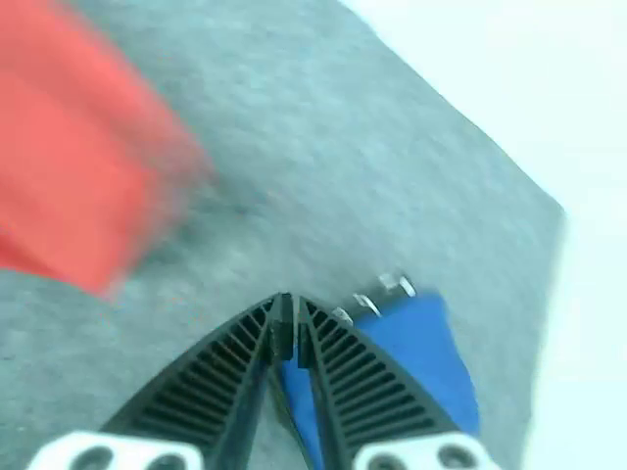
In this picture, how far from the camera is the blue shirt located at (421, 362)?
15.2 inches.

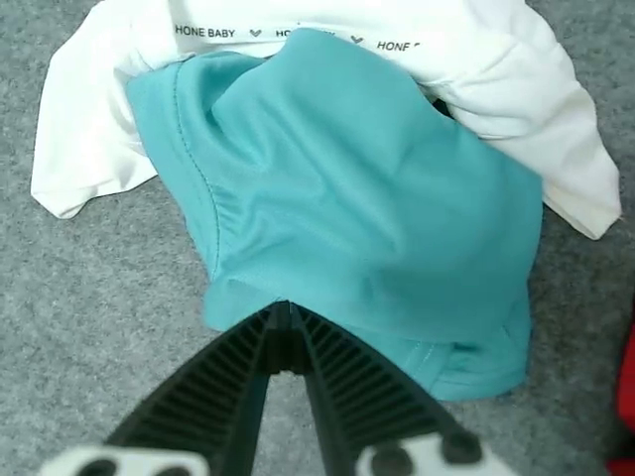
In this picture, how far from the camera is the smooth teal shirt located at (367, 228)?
6.8 inches.

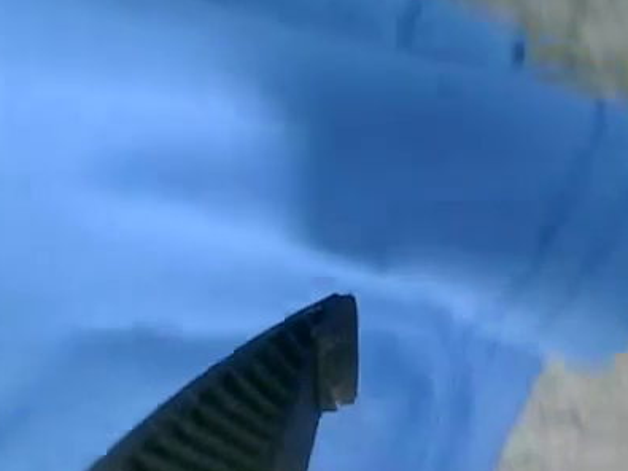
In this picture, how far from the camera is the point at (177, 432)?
3.9 inches.

